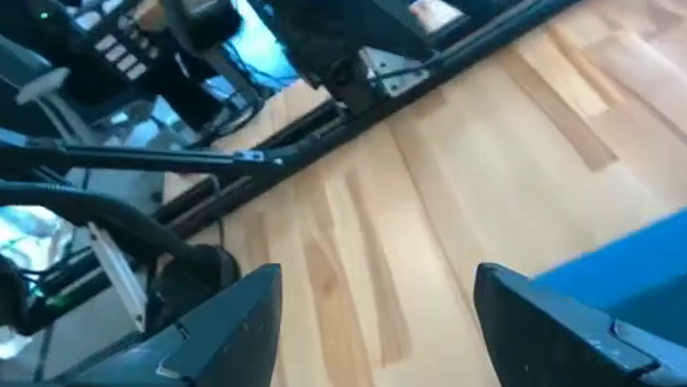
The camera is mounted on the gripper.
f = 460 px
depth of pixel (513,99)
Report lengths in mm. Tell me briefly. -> The range from the camera to pixel (513,99) is 494 mm.
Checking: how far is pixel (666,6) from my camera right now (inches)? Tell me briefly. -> Measured from the camera, pixel (666,6) is 18.1 in away.
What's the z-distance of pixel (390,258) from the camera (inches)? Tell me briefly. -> Looking through the camera, pixel (390,258) is about 17.9 in away.
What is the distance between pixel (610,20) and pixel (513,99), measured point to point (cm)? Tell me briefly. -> Measured point to point, pixel (610,20) and pixel (513,99) are 13.0 cm apart.
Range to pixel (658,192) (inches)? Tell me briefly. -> The estimated depth of pixel (658,192) from the camera is 14.1 in.
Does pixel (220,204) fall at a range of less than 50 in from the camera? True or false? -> true
